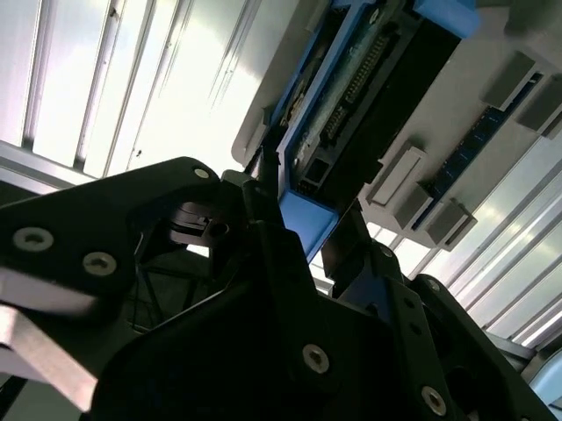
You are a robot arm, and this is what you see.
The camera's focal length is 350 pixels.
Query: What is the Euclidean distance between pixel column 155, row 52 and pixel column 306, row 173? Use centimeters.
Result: 18.6
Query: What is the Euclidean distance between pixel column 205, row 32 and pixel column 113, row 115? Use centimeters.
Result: 9.5
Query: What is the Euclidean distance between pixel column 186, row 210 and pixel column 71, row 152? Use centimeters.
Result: 23.0
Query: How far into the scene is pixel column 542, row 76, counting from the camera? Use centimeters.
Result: 22.2
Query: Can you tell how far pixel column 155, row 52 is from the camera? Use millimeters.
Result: 242
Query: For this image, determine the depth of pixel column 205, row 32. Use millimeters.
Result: 237
